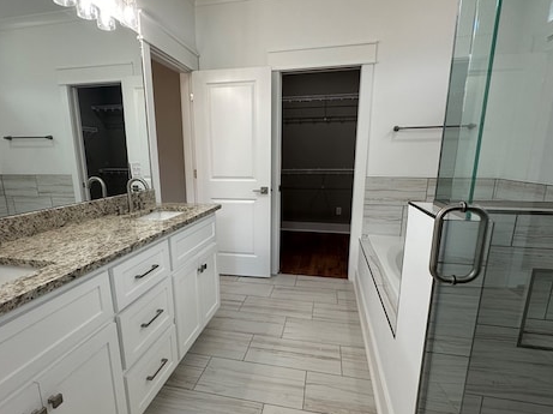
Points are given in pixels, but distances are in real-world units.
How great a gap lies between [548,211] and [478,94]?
20.4 inches

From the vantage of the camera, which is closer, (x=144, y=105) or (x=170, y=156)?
(x=144, y=105)

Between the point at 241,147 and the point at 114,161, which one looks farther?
the point at 241,147

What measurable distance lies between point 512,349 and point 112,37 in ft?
8.34

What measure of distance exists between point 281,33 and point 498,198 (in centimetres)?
236

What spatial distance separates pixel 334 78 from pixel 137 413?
14.7ft

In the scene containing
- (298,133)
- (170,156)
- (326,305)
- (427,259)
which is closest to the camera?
(427,259)

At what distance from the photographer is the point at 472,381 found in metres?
1.13

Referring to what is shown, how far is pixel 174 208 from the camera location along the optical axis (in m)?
2.13

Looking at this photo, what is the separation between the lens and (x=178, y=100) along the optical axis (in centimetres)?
364

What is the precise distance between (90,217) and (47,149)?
1.42ft

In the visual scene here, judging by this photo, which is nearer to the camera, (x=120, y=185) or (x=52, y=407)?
(x=52, y=407)

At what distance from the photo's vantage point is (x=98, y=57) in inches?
68.1

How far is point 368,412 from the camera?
148cm

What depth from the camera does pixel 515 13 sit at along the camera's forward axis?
1.47 m

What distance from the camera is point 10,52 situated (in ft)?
4.10

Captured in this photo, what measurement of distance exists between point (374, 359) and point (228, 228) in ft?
5.88

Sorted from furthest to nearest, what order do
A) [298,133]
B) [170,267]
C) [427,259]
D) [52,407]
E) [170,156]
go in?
1. [298,133]
2. [170,156]
3. [170,267]
4. [427,259]
5. [52,407]

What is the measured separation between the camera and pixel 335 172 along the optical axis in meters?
4.76

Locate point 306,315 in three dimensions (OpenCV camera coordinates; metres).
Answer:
(0.23, 0.86, 2.38)

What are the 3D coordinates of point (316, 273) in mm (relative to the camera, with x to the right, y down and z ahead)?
(408, 721, 3264)

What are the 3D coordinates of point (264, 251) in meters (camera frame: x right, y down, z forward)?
(-0.14, 0.45, 3.00)

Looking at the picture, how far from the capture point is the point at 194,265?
1768mm
